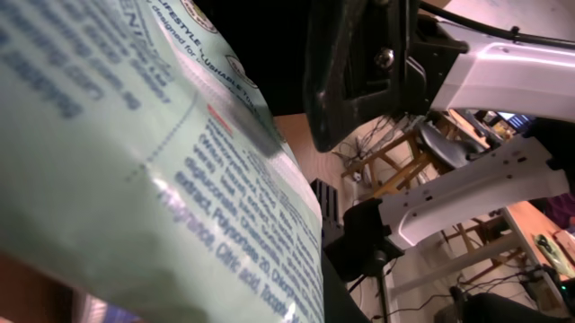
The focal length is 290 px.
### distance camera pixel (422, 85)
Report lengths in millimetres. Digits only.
222

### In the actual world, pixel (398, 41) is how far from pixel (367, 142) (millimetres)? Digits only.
3340

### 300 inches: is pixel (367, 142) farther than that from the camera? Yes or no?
no

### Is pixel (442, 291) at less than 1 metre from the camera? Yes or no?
no

